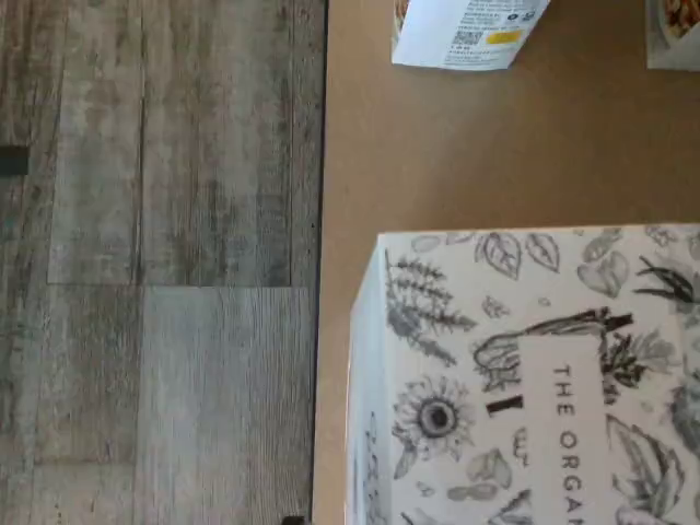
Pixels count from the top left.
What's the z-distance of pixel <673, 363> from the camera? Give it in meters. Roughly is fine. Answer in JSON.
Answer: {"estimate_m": 0.12}
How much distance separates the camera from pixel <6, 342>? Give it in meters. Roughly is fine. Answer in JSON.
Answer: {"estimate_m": 0.37}
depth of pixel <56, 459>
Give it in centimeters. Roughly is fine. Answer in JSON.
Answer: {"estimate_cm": 36}
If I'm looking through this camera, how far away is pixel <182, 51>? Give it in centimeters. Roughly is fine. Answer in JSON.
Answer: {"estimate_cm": 40}
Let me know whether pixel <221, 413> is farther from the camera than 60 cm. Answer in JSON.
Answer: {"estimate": false}
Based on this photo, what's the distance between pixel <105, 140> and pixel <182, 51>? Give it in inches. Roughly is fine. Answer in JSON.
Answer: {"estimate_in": 3}
